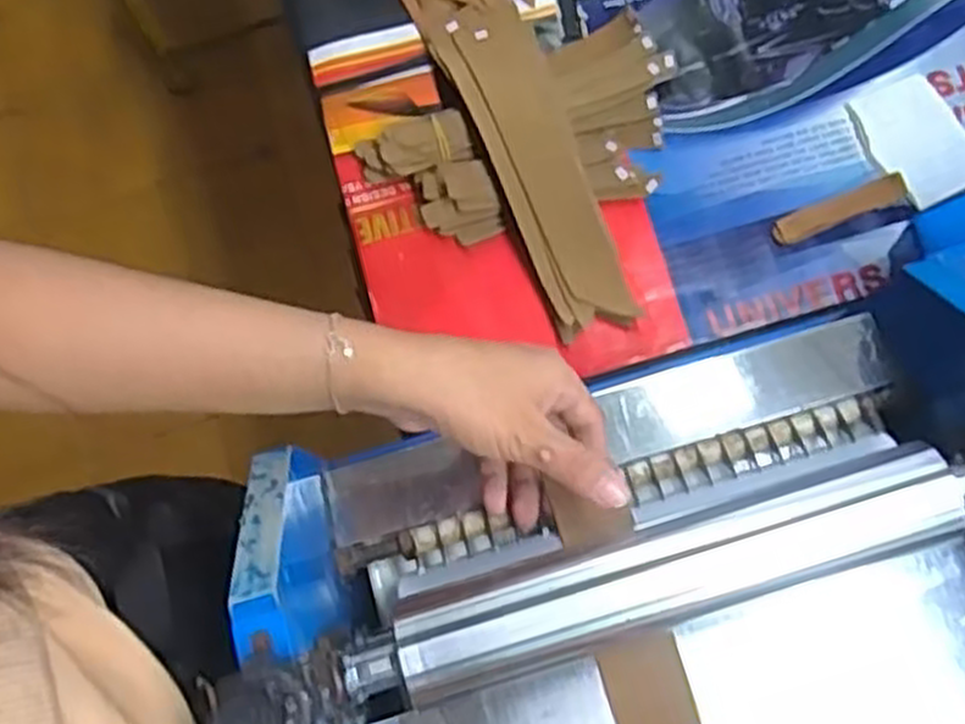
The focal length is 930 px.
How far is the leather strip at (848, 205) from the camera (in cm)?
64.6
